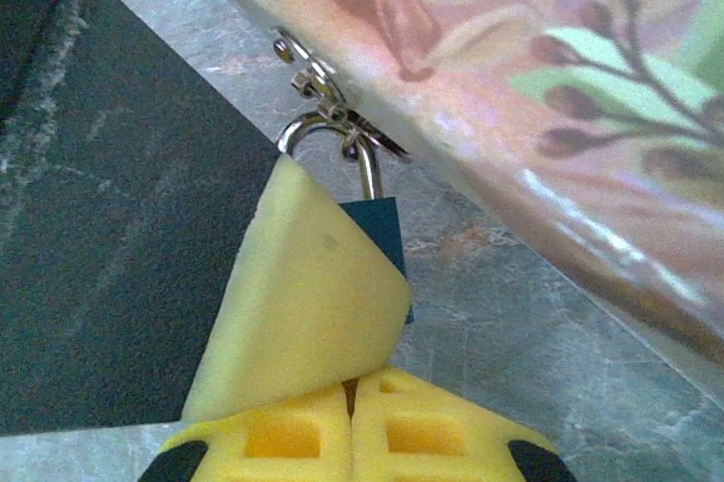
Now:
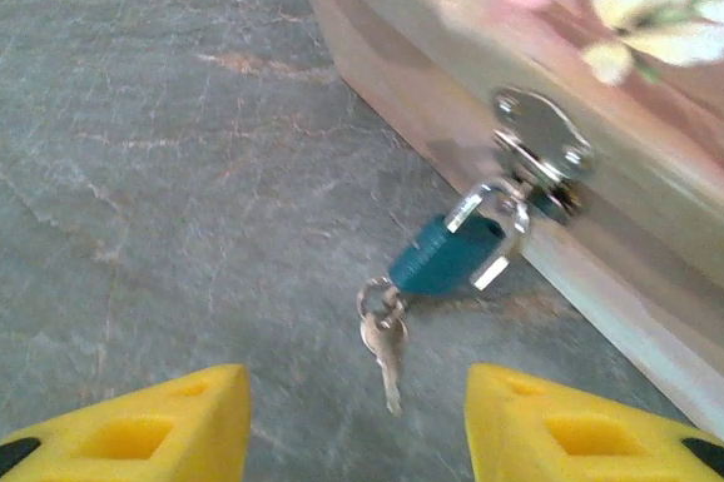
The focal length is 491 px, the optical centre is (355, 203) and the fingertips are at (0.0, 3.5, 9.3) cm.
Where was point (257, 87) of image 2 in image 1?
[247, 83]
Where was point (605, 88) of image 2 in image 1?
out of view
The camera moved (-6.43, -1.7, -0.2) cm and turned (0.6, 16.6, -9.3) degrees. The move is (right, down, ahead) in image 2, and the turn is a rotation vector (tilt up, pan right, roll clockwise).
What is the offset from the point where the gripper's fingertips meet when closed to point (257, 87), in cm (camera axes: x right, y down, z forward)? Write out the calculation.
In image 1: (247, 83)
Lens distortion: small
With the camera's turn undone = (247, 83) rotated by (-0.6, -16.6, 9.3) degrees = (108, 46)
Disparity in x = 108 - 257 = -149 px
Pixels from centre = 108 - 355 = -247 px
Depth = (focal length * move right - pixels from centre * move ahead) / disparity = (491 * (-6.43) - (-247) * (-0.2)) / (-149) = (-3157.13 - 49.4) / (-149) = -3206.53 / (-149) = 21.5 cm
Right of the camera = (x - centre x) * depth / focal length = (257 - 355) * 21.5 / 491 = -4.3 cm
Down from the camera = (y - centre y) * depth / focal length = (87 - 203) * 21.5 / 491 = -5.1 cm
Offset = (right, down, depth) - fingertips = (-4.3, -5.1, 21.5) - (0.0, 3.5, 9.3) = (-4.3, -8.6, 12.2) cm
Between the fingers? no
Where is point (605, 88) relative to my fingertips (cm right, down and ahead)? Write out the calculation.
In image 1: out of view, so can't triangulate
Depth by eye ~ 7.8 cm
Right of the camera = (x - centre x) * depth / focal length = (605 - 355) * 7.8 / 491 = 4.0 cm
Down from the camera = (y - centre y) * depth / focal length = (88 - 203) * 7.8 / 491 = -1.8 cm
Offset = (right, down, depth) - fingertips = (4.0, -1.8, 7.8) - (0.0, 3.5, 9.3) = (4.0, -5.3, -1.5) cm
Between the fingers? no
